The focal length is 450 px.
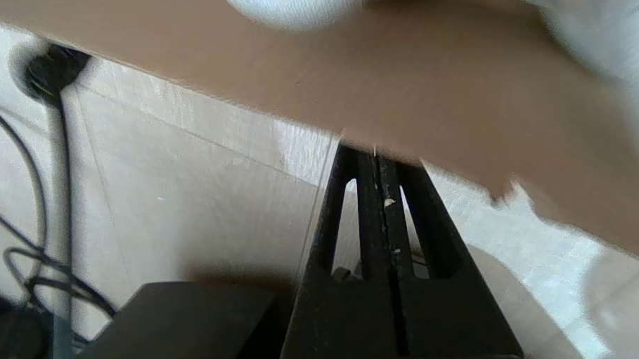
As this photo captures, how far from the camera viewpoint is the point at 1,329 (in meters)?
0.829

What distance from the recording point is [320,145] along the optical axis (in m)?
0.292

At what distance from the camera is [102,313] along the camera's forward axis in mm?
679

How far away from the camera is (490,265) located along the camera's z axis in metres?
0.304

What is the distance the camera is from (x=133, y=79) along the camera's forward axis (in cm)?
32.3
